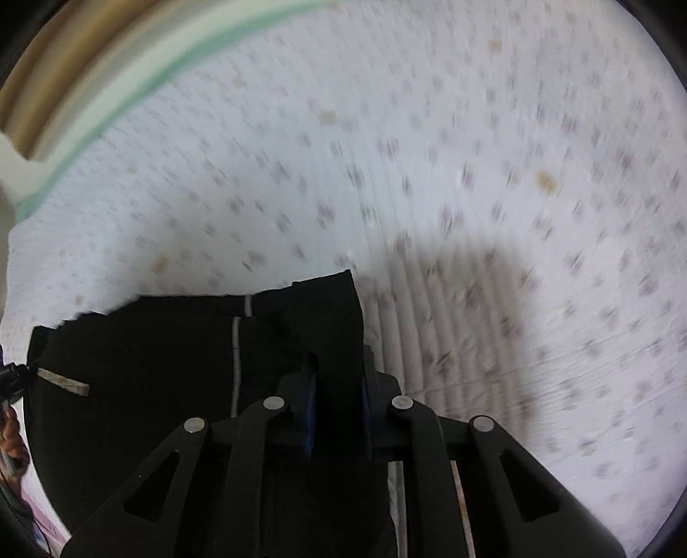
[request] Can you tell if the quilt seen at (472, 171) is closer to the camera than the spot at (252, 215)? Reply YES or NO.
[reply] YES
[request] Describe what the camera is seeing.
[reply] A black piece of clothing or cloth lies on a pale surface covered in small flower-like marks, like a bedspread. The dark jaws of a gripper reach in from the bottom and are at the cloth. Curved tan and pale green shapes show in the top left corner, and part of a hand is visible at the left edge.
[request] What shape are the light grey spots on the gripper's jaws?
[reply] They are round.
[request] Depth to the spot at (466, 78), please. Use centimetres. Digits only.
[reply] 17.1
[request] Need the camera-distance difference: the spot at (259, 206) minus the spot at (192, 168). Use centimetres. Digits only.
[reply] -4.2
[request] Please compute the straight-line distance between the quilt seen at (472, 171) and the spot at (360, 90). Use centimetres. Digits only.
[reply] 13.5
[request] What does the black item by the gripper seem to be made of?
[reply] It seems to be made of fabric.
